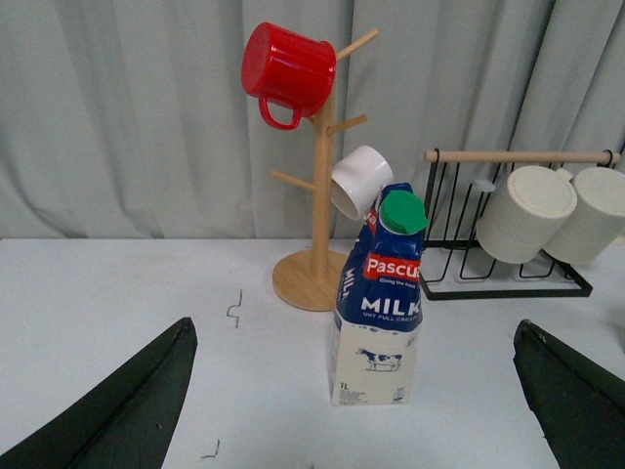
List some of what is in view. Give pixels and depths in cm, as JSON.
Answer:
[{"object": "milk", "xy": [381, 293], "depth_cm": 28.4}]

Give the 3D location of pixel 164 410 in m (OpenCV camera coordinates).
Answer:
(-0.032, 0.037, 0.083)

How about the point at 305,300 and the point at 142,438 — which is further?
the point at 305,300

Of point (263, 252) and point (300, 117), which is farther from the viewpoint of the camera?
point (263, 252)

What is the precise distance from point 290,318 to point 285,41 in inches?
11.81

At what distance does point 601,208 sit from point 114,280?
60.3cm

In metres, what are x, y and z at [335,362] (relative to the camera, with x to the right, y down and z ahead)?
(0.020, 0.107, 0.346)

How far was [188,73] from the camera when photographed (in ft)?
1.527

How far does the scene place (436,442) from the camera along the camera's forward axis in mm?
339

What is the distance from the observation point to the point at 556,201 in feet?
1.371

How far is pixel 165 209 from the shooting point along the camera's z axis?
1.897 feet

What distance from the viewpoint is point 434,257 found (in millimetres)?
591

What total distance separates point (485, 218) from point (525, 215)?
6.0 cm

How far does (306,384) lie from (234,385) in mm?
71

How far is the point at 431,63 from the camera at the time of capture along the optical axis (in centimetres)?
46.4

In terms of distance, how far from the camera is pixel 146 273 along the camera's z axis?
0.549 m

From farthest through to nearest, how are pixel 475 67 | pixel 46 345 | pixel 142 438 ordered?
pixel 475 67 > pixel 46 345 > pixel 142 438

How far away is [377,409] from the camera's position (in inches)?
14.38
